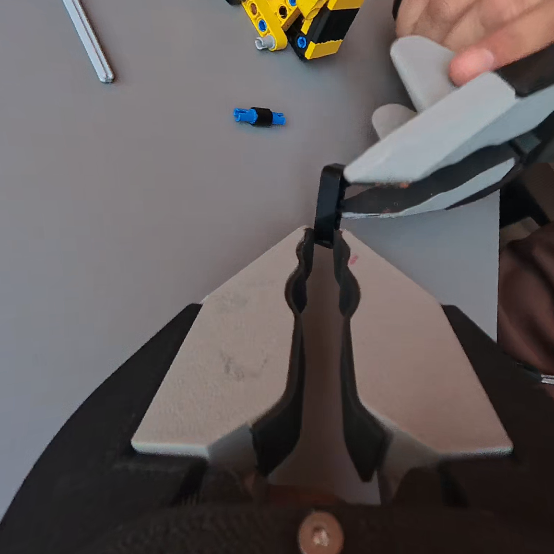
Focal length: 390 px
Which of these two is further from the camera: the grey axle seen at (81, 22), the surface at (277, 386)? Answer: the grey axle seen at (81, 22)
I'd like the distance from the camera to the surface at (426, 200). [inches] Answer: 6.2 inches
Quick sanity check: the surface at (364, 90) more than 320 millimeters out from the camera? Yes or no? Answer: no
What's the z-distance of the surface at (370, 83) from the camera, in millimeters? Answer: 225 millimeters
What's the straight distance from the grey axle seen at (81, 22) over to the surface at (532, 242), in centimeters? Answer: 38.5 centimeters
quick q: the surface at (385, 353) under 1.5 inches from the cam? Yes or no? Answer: no
